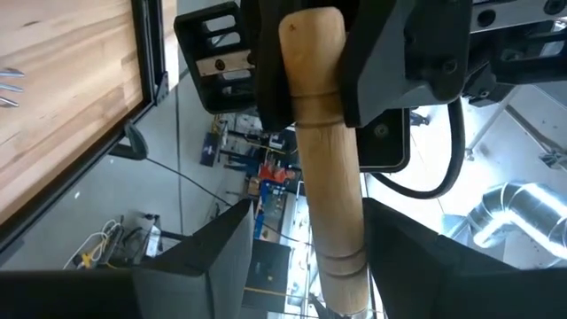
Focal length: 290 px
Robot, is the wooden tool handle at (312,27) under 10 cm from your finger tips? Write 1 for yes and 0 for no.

1

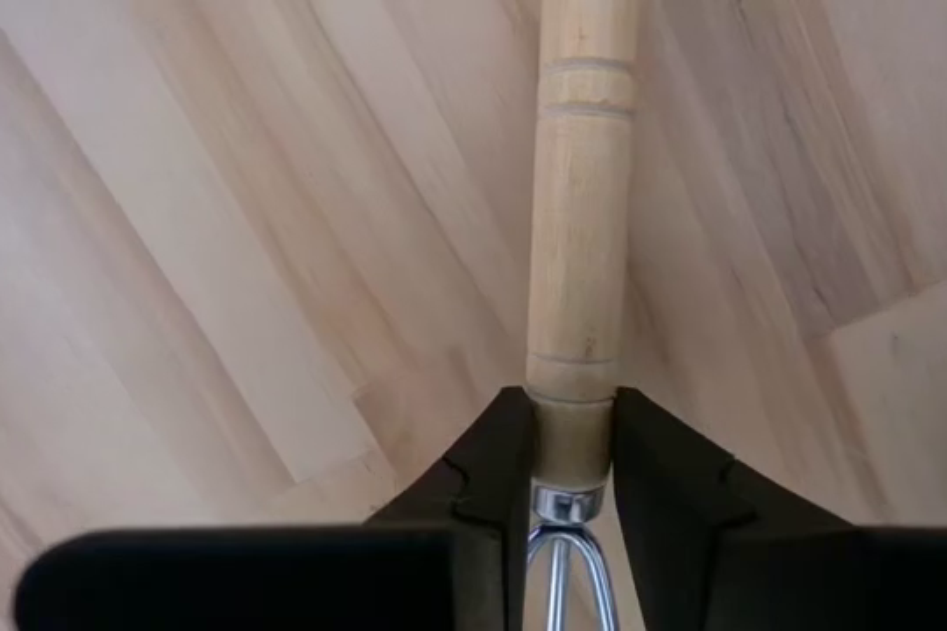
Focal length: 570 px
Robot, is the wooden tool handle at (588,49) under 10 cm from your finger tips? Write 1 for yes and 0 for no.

1

